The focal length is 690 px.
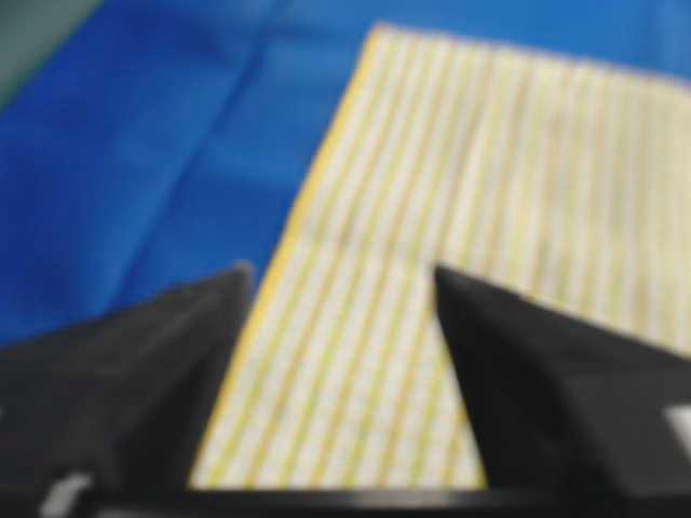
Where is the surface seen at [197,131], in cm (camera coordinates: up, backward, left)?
(7.5, -41.8, 8.3)

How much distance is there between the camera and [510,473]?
123 millimetres

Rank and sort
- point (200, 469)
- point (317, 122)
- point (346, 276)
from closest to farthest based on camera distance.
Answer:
point (200, 469) → point (346, 276) → point (317, 122)

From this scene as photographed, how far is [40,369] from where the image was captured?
0.092 meters

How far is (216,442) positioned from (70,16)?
321mm

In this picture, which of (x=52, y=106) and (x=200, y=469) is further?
(x=52, y=106)

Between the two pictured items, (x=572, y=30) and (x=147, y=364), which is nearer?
(x=147, y=364)

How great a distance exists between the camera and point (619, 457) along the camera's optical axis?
0.290 feet

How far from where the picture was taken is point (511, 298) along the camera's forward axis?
5.13 inches

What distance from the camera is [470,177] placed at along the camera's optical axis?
40.5cm

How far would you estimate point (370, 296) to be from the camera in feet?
1.153

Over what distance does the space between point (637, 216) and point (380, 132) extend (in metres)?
0.158

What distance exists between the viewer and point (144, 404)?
10.0 centimetres

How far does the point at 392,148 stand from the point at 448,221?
64 mm

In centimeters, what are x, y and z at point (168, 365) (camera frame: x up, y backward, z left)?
(-1.8, -10.9, 2.6)

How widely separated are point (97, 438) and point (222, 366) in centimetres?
5.7

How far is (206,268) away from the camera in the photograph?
14.06 inches

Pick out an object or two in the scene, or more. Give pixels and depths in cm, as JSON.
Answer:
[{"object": "blue cloth", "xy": [141, 162], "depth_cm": 40.1}, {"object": "yellow towel", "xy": [455, 248], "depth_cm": 37.2}]
